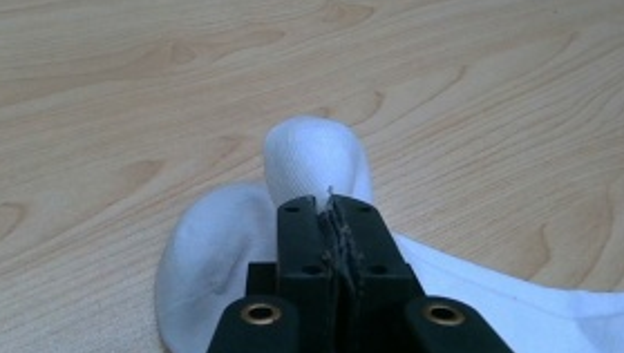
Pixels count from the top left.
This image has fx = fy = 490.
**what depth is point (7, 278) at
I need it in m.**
About 0.142 m

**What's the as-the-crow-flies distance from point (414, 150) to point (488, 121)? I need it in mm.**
About 53 mm

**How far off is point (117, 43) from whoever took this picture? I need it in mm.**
About 224 mm

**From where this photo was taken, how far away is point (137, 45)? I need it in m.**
About 0.226 m

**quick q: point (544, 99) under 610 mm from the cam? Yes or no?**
Yes

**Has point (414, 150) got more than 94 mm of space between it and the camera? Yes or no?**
Yes

